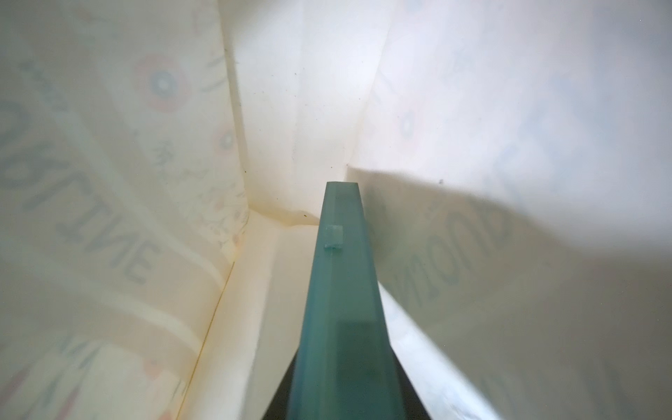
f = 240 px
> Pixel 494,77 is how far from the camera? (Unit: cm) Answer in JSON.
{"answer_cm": 6.3}
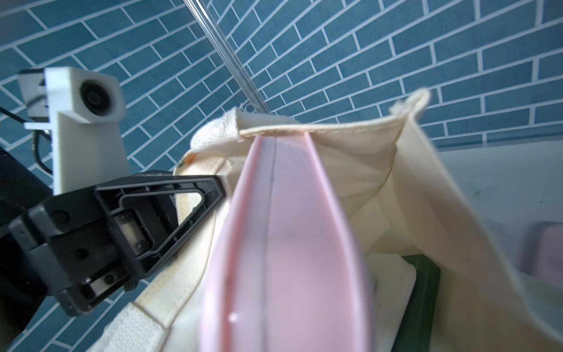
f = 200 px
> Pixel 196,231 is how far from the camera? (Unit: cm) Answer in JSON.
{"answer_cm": 14.1}
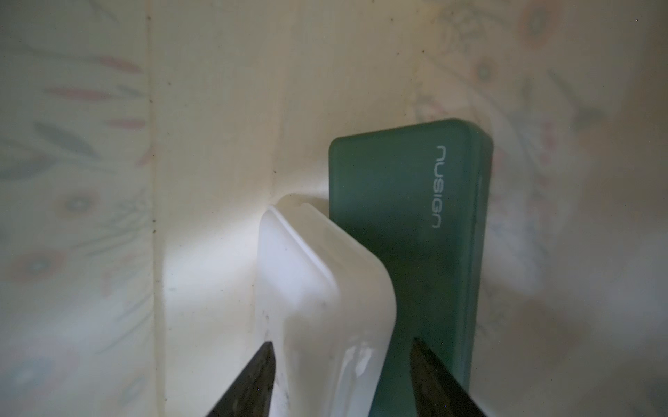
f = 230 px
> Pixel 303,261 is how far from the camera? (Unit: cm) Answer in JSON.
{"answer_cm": 9.5}
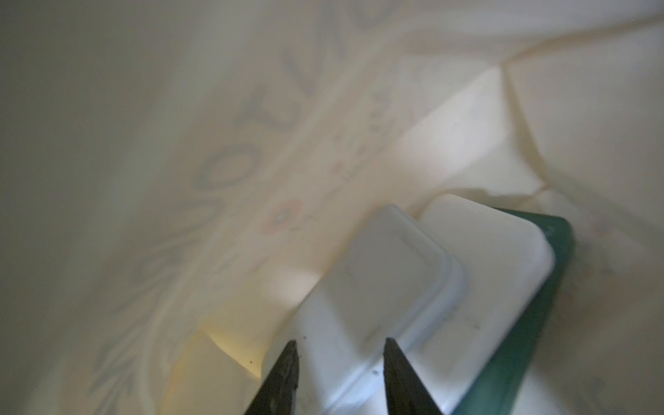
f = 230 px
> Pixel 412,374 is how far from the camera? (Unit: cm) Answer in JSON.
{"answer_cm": 7.3}
